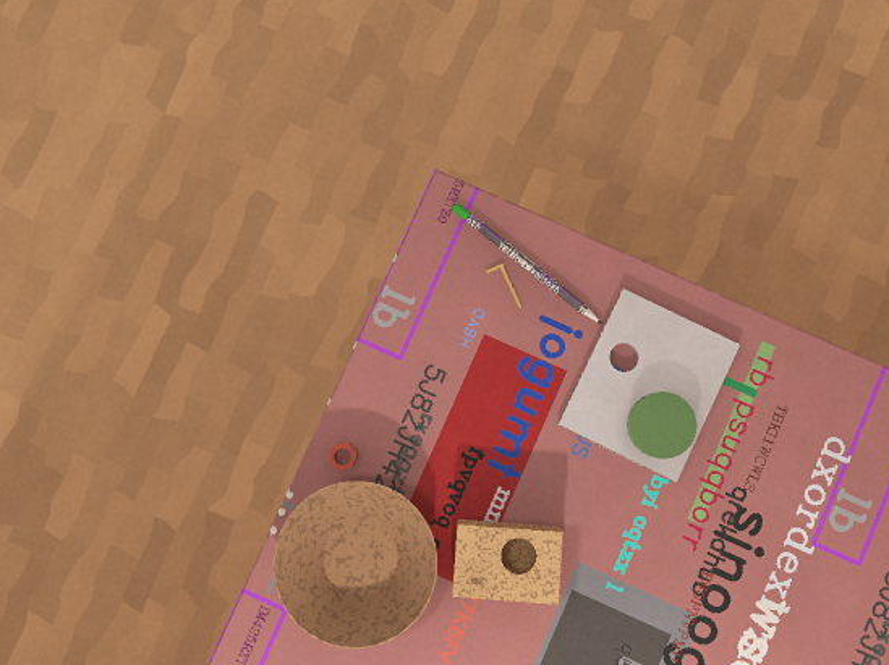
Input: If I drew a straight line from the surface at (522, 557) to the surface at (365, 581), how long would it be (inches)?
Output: Approximately 5 inches
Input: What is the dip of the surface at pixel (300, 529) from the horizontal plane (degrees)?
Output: Approximately 54°
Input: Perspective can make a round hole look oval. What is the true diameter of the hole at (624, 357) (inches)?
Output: Approximately 1 inch
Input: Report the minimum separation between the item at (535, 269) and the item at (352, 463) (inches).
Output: Approximately 7 inches
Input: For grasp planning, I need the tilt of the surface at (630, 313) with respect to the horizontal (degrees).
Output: Approximately 0°
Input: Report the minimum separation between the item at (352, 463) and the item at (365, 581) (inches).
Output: Approximately 1 inch
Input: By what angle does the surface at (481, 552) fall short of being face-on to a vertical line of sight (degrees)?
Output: Approximately 0°
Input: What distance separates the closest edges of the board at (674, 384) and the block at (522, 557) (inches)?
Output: Approximately 3 inches
